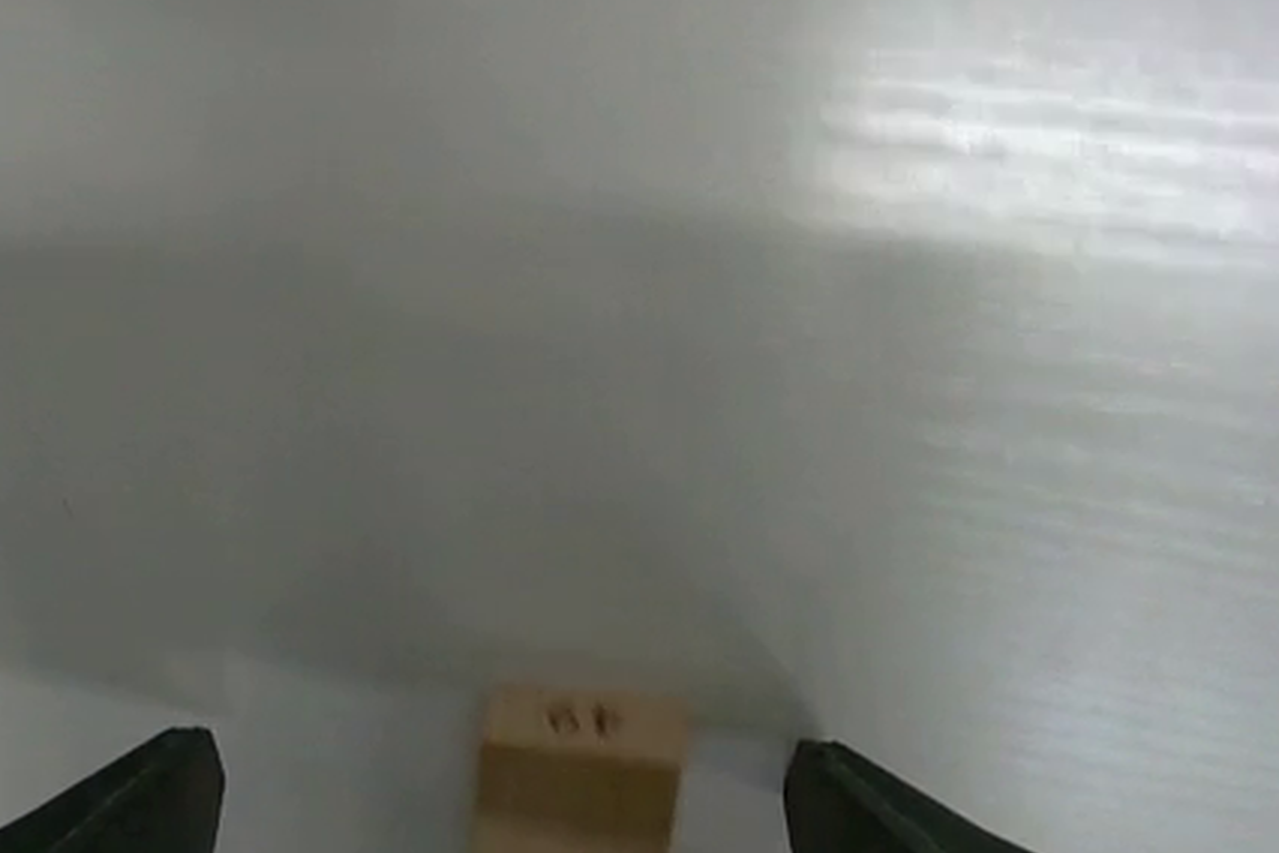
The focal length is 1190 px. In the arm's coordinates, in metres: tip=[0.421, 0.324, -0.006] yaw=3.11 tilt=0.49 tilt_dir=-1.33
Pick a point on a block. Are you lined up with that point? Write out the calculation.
Block: pixel (577, 773)
Going straight down, the gripper lands at: (495, 762)
Offset right in the image ≈ 0.011 m
Offset up in the image ≈ 0.003 m
Image right, in the arm's axes = (cos(yaw), sin(yaw)) = (cos(3.11), sin(3.11)) = (-1.000, 0.032)
Image up, in the arm's axes = (-sin(yaw), cos(yaw)) = (-0.032, -1.000)
Move = offset right * image right + offset up * image up = 0.011 * (-1.000, 0.032) + 0.003 * (-0.032, -1.000) = (-0.011, -0.003) m
Goal = tip + move = (0.421, 0.324) + (-0.011, -0.003) = (0.410, 0.321) m
Distance to move = sqrt((-0.011)^2 + (-0.003)^2) = 0.011 m
Lined up (within 0.02 m)? 0.011 < 0.02, so yes
